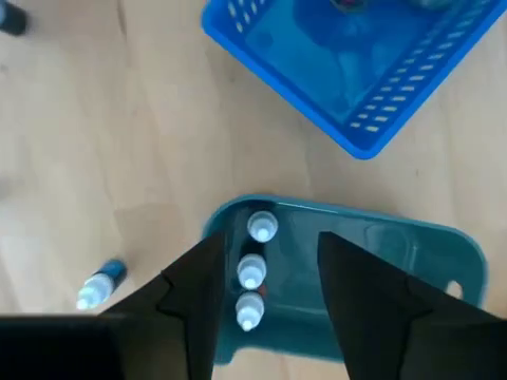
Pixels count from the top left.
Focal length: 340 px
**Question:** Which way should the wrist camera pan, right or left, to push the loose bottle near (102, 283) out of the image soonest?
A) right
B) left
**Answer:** A)

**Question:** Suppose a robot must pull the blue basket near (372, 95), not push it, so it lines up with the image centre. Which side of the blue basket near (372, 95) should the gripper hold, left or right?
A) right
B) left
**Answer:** B)

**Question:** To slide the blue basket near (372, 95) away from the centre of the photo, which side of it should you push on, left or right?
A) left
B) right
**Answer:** A)

